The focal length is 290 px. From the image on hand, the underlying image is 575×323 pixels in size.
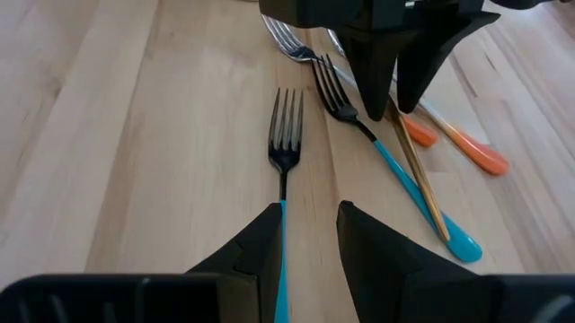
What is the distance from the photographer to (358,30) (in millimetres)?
166

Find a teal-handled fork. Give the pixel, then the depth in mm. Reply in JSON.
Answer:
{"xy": [283, 147], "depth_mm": 198}

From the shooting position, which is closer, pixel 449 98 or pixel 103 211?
pixel 103 211

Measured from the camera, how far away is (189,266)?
0.153 metres

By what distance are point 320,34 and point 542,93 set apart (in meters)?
0.220

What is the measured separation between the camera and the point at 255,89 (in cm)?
22.4

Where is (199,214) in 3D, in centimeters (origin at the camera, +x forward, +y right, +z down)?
(16.7, -5.0, 2.9)

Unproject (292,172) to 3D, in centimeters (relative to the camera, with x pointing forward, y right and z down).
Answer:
(19.1, 0.4, 0.6)

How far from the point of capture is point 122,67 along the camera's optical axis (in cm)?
21.6

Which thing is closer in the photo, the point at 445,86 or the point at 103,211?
the point at 103,211

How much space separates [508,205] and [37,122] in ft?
1.049

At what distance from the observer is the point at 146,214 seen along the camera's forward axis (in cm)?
16.3

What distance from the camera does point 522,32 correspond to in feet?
1.082

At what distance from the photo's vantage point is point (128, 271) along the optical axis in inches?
5.79

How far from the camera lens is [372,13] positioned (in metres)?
0.157

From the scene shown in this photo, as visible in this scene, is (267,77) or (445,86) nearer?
(267,77)

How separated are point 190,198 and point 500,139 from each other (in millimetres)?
245

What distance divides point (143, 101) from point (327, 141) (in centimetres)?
13.2
